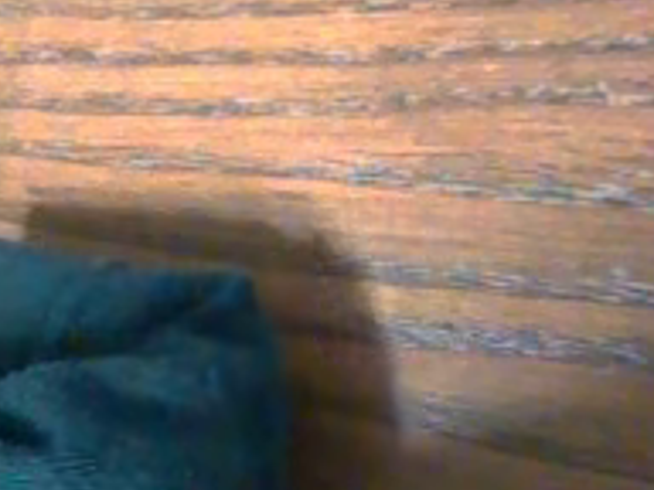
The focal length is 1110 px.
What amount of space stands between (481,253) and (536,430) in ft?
0.051

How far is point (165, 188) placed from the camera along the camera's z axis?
11.5 cm

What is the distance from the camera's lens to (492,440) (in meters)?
0.097

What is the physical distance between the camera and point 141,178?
4.58 inches

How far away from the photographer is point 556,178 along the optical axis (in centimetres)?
9.8

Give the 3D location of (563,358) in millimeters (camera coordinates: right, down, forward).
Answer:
(19, 9, 96)

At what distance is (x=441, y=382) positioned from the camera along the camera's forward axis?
0.328ft

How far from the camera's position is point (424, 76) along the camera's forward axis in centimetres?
10.4

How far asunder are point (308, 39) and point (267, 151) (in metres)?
0.011

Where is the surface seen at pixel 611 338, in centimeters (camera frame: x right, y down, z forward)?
(2.2, 0.8, 9.5)

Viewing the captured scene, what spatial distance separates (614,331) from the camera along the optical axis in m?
0.094

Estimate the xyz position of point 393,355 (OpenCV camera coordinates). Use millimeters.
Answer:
(5, 10, 102)

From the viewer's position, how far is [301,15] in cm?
11.1

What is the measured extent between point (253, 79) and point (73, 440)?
0.041 m

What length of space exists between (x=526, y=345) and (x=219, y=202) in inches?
1.31

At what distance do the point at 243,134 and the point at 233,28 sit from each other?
0.43 inches

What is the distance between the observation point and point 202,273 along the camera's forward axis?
10.5 centimetres
